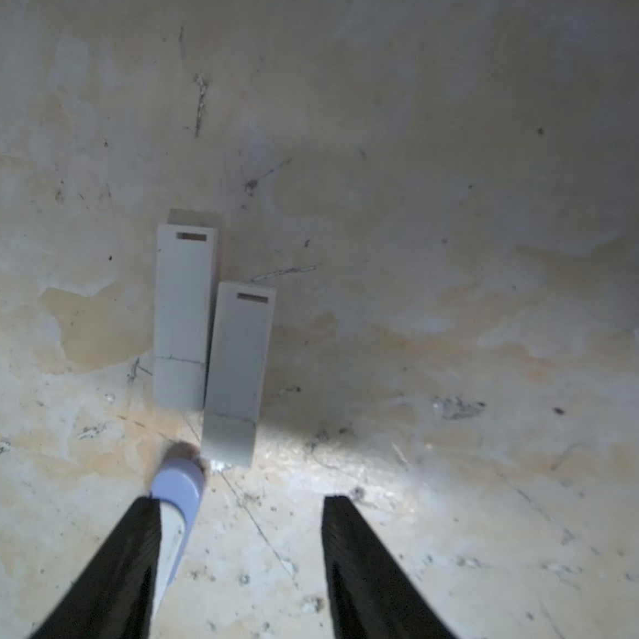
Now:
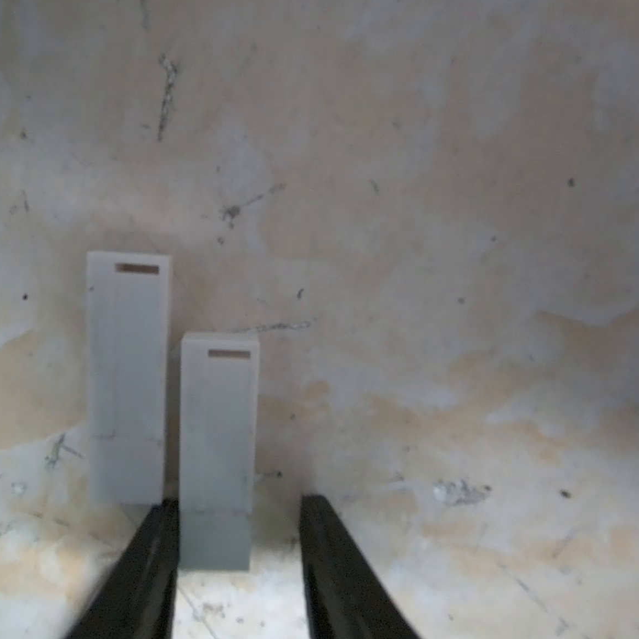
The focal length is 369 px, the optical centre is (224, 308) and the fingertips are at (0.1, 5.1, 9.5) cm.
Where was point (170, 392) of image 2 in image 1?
[210, 326]
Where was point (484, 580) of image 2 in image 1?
[485, 488]
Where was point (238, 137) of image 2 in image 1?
[253, 127]
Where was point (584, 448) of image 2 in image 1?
[575, 369]
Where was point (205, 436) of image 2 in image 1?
[235, 355]
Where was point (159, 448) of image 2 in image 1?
[202, 368]
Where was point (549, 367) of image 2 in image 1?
[533, 295]
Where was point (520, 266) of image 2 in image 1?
[498, 208]
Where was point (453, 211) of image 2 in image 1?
[431, 166]
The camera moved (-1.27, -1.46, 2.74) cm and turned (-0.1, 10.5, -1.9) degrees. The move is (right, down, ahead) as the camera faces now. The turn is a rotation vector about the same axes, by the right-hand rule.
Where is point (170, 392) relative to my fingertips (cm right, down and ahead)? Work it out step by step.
Same point in image 1: (210, 326)
Lens distortion: small
With the camera's turn undone = (210, 326) rotated by (0.1, -10.5, 1.9) degrees = (140, 324)
Shift in y = 324 - 392 = -68 px
Pixels from centre = 324 - 308 = 16 px
Depth = (focal length * move down - pixels from centre * move ahead) / shift = (369 * (-1.46) - 16 * 2.74) / (-68) = (-538.74 - 43.84) / (-68) = -582.58 / (-68) = 8.6 cm
Right of the camera ~ -1.3 cm
Down from the camera ~ 1.8 cm
From the fingertips = (right, down, depth) - fingertips = (-1.3, 1.8, 8.6) - (0.1, 5.1, 9.5) = (-1.4, -3.3, -0.9) cm
Is that point where the fingertips would close? no
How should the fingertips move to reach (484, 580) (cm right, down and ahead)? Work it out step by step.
Same point in image 1: (485, 488)
Lens distortion: small
With the camera's turn undone = (485, 488) rotated by (0.1, -10.5, 1.9) degrees = (389, 476)
Shift in y = 476 - 580 = -104 px
Pixels from centre = 476 - 308 = 168 px
Depth = (focal length * move down - pixels from centre * move ahead) / shift = (369 * (-1.46) - 168 * 2.74) / (-104) = (-538.74 - 460.32) / (-104) = -999.06 / (-104) = 9.6 cm
Right of the camera ~ 6.7 cm
Down from the camera ~ 6.6 cm
From the fingertips = (right, down, depth) - fingertips = (6.7, 6.6, 9.6) - (0.1, 5.1, 9.5) = (6.6, 1.5, 0.1) cm
Is that point where the fingertips would close? no
